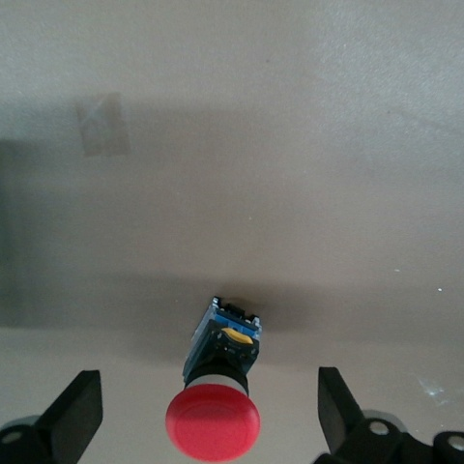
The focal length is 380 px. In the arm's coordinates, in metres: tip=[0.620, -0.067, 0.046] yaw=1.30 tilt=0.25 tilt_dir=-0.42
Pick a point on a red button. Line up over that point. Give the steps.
Red button: pixel (214, 420)
Where the gripper would land: (211, 377)
Error right in the picture: about 0.003 m
Error up in the picture: about -0.004 m
Picture right, in the arm's axes = (cos(yaw), sin(yaw)) = (cos(1.30), sin(1.30)) = (0.267, 0.964)
Picture up, in the arm's axes = (-sin(yaw), cos(yaw)) = (-0.964, 0.267)
Move = error right * picture right + error up * picture up = 0.003 * (0.267, 0.964) + (-0.004) * (-0.964, 0.267) = (0.005, 0.002) m
New position = tip + move = (0.620, -0.067) + (0.005, 0.002) = (0.625, -0.065) m
Length of the move = sqrt(0.005^2 + 0.002^2) = 0.005 m
Lined up before the move (within 0.02 m)? 0.005 < 0.02, so yes
